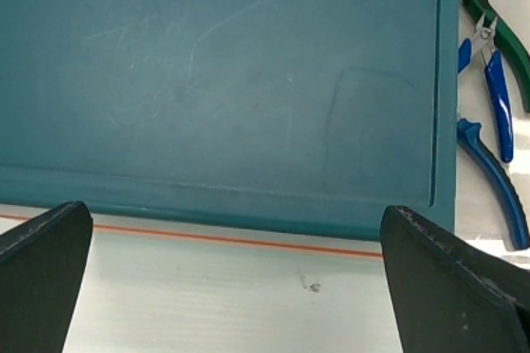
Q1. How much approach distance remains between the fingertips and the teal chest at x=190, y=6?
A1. The teal chest at x=190, y=6 is 11.3 cm ahead.

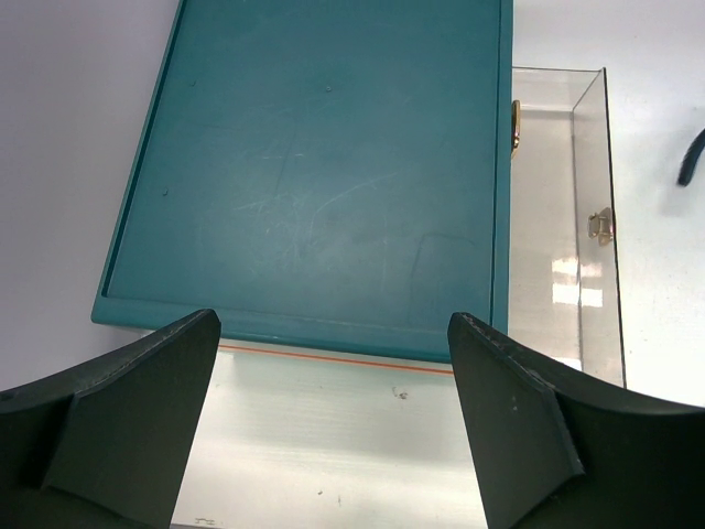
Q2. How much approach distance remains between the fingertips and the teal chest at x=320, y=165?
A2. The teal chest at x=320, y=165 is 12.5 cm ahead.

